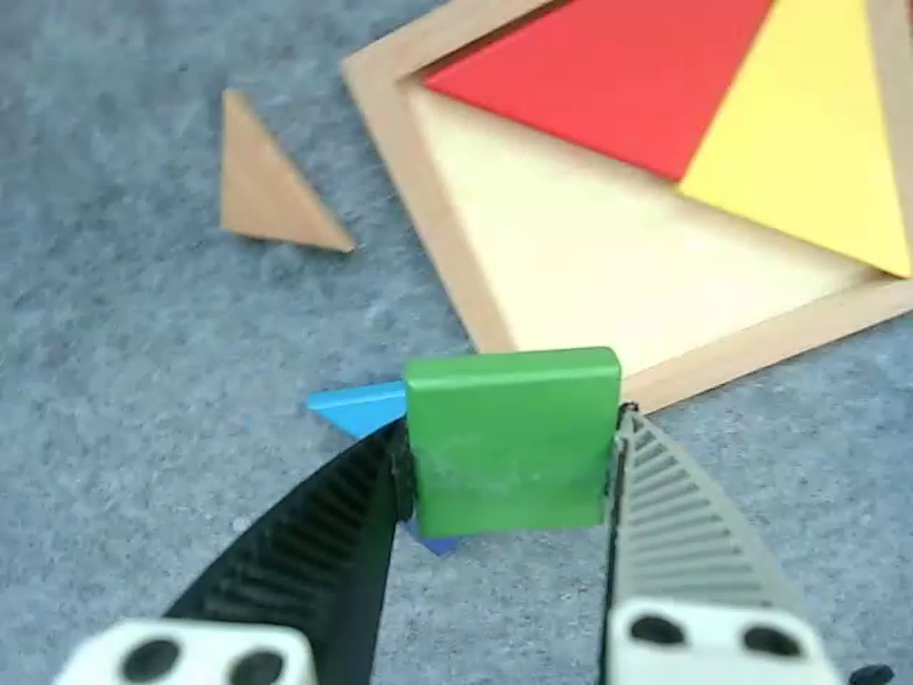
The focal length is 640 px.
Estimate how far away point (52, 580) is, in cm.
22.9
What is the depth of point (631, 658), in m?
0.069
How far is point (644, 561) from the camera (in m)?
0.086
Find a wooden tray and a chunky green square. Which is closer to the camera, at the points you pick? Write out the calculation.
Wooden tray: pixel (424, 214), depth: about 16.4 cm
Chunky green square: pixel (512, 441), depth: about 12.3 cm
Depths: 12.3 < 16.4
Closer to the camera: chunky green square
